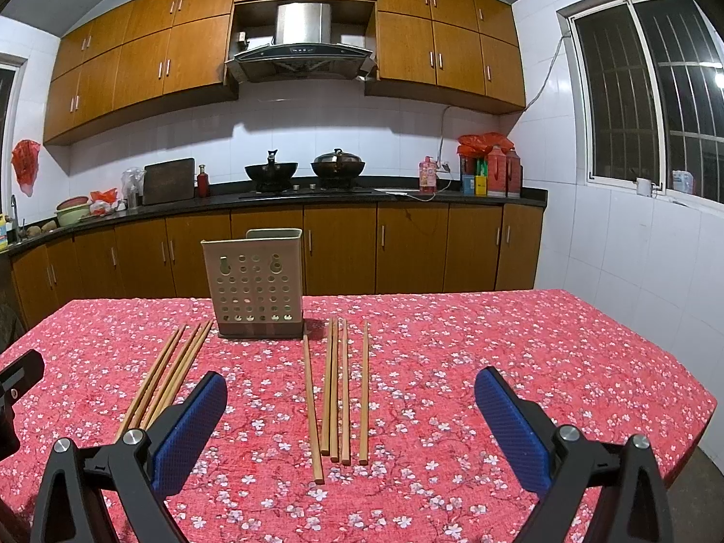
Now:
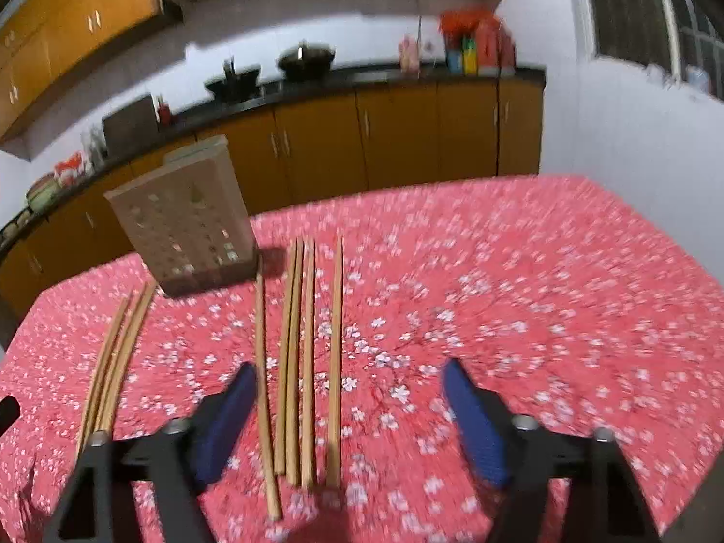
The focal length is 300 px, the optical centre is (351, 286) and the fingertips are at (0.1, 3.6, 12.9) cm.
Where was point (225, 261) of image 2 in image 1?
[280, 319]
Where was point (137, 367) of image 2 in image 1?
[195, 378]
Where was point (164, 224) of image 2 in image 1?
[243, 278]
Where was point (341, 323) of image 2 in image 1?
[368, 372]
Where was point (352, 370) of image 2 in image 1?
[376, 398]
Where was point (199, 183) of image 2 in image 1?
[280, 255]
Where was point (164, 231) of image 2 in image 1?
[241, 284]
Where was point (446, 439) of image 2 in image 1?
[440, 439]
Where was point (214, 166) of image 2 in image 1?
[295, 246]
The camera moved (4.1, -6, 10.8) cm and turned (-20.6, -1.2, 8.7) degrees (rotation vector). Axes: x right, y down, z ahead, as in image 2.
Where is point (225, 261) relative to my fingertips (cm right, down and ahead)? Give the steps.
In image 1: (280, 319)
Lens distortion: too large to triangulate
Estimated depth ~ 29.8 cm
Right of the camera ~ -13.5 cm
Down from the camera ~ -2.6 cm
From the fingertips = (right, down, depth) - fingertips = (-13.5, -2.6, 29.8) - (0.1, 3.6, 12.9) = (-13.6, -6.2, 16.9) cm
If I closed now, would that point be between the fingertips? no
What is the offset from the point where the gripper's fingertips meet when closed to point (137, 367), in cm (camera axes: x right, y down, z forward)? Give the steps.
In image 1: (195, 378)
Lens distortion: too large to triangulate
Estimated depth ~ 23.3 cm
Right of the camera ~ -21.3 cm
Down from the camera ~ 8.1 cm
From the fingertips = (right, down, depth) - fingertips = (-21.3, 8.1, 23.3) - (0.1, 3.6, 12.9) = (-21.4, 4.5, 10.4) cm
If I closed now, would that point be between the fingertips? no
